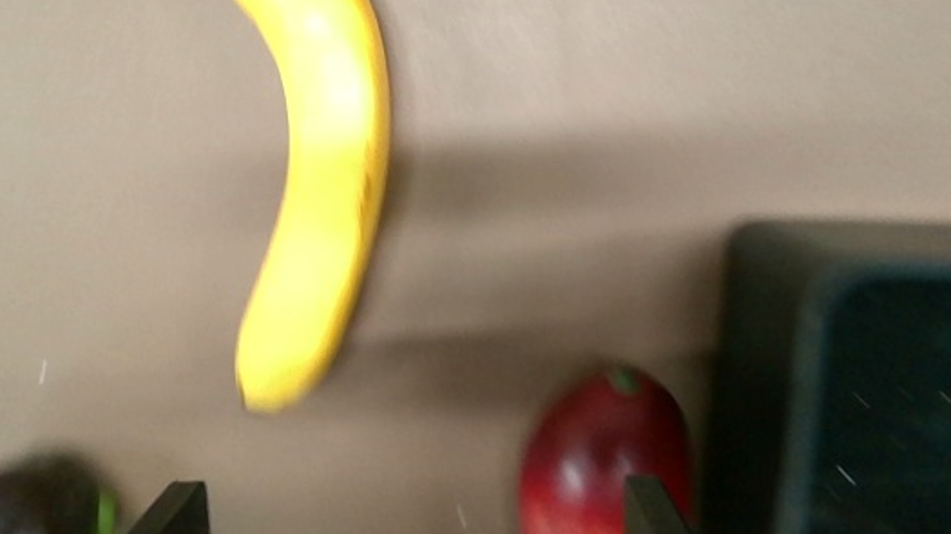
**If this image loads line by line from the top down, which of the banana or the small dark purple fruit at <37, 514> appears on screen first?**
the banana

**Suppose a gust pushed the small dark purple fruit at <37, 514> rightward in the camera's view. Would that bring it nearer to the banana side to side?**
yes

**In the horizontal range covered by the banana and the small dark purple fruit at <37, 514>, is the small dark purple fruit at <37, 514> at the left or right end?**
left

